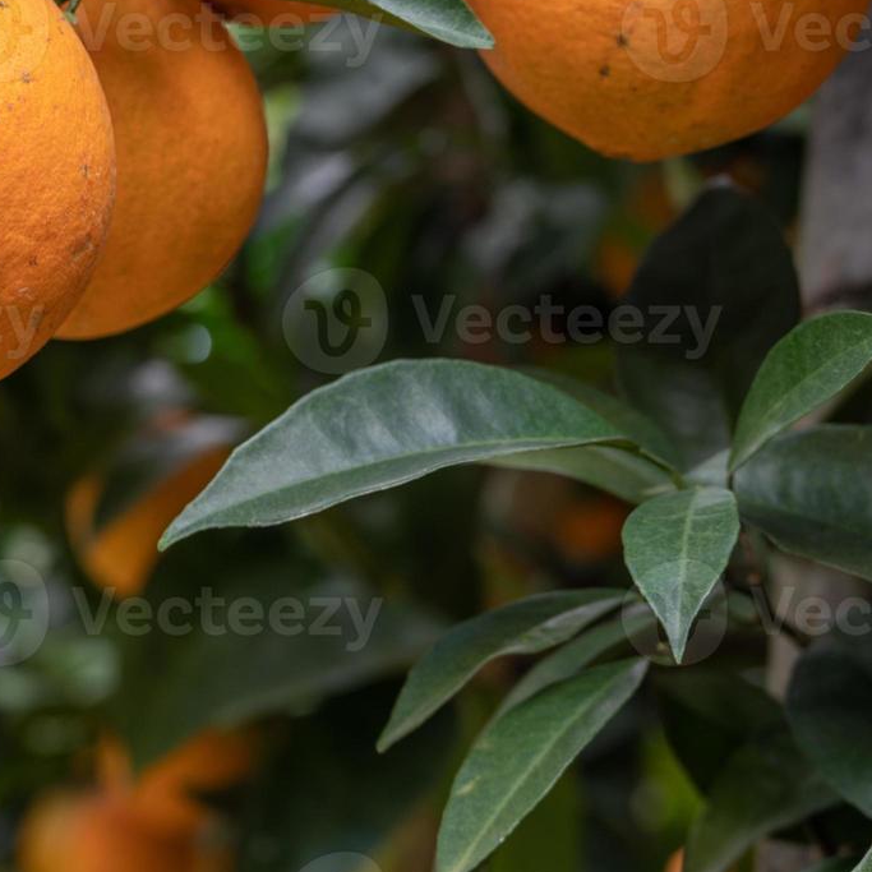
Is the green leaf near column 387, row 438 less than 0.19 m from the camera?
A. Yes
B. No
B.
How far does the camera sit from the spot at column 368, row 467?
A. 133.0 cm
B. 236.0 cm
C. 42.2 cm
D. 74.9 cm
C.
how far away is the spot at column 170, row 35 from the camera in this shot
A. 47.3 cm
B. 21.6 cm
A.
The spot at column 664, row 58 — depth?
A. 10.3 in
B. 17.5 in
B.
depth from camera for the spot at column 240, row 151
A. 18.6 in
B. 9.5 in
A.
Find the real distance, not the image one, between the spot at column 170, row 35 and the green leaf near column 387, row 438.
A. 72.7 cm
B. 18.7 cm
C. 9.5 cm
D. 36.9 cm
C.
